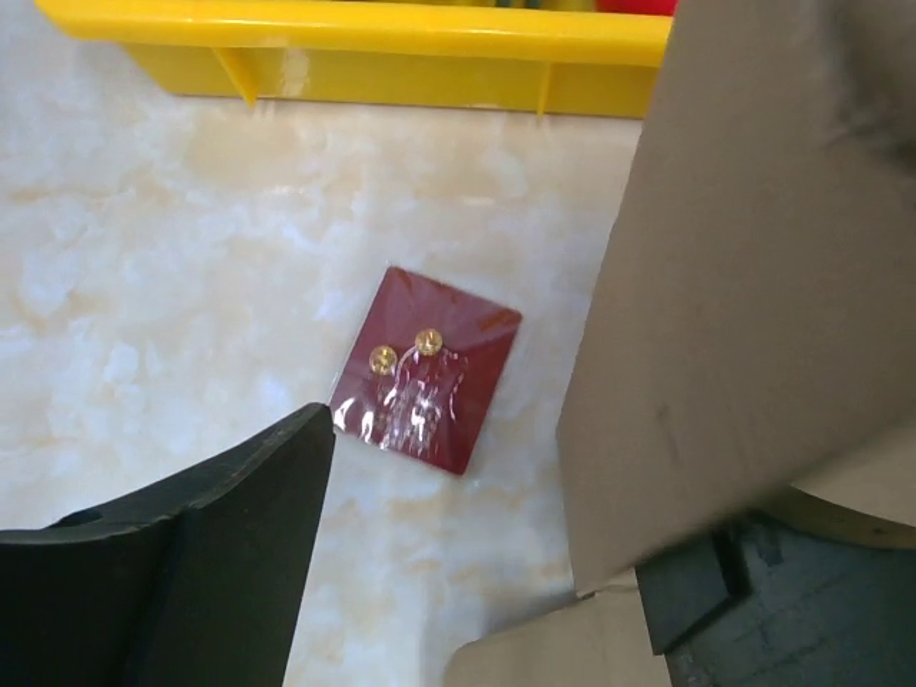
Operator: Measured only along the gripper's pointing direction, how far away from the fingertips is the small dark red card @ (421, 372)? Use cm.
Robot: 5.2
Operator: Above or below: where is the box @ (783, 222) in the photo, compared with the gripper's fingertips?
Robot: above
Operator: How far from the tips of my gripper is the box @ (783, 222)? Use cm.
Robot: 10.1
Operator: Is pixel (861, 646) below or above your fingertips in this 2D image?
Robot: below
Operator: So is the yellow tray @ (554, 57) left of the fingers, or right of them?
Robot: right
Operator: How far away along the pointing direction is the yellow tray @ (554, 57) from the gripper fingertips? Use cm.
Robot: 11.9
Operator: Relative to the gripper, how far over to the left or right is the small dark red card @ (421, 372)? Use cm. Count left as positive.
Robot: +1.9
